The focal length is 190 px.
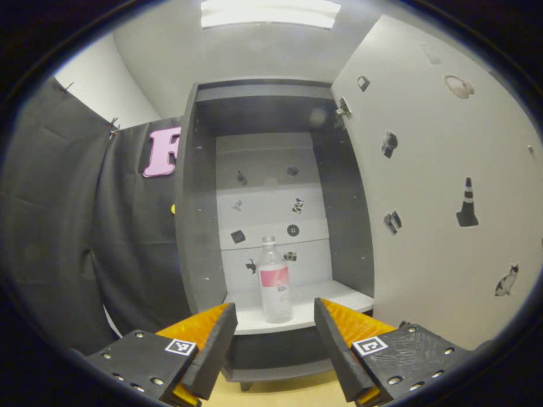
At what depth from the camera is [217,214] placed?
60.2 cm

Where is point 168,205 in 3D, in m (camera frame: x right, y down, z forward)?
(-0.485, 0.010, 0.788)

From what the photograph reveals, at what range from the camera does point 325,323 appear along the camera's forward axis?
101mm

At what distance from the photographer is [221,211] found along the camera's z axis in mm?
606

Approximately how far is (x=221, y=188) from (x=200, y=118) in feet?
0.93

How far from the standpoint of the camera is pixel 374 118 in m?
0.28

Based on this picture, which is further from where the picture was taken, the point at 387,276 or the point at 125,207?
the point at 125,207

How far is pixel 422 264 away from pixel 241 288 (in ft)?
1.72

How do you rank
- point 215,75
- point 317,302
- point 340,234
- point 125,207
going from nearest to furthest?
point 317,302
point 340,234
point 125,207
point 215,75

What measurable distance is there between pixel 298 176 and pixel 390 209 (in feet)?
1.36

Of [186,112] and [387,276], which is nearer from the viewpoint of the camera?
[387,276]

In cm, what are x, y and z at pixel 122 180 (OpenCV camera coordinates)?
(-82.7, -15.3, 78.8)

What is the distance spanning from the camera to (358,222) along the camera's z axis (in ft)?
1.36

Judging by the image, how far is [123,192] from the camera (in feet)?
2.52

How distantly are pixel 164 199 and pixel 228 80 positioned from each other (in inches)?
26.33

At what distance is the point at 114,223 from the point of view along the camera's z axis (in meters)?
0.70

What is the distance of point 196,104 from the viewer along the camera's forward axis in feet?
1.25
